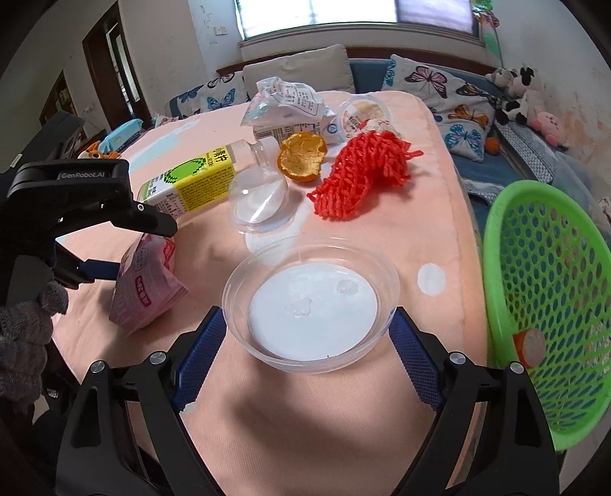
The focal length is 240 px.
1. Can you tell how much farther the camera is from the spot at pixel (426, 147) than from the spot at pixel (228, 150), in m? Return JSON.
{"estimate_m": 0.038}
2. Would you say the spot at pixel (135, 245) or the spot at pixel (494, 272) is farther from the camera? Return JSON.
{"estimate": "spot at pixel (135, 245)"}
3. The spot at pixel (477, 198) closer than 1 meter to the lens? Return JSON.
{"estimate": true}
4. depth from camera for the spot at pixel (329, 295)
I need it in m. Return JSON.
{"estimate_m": 0.138}
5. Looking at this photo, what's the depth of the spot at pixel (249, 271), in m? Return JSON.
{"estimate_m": 0.159}
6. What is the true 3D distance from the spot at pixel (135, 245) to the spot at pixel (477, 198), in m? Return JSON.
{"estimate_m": 0.829}
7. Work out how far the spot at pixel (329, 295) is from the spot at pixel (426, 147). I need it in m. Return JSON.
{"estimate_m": 0.241}
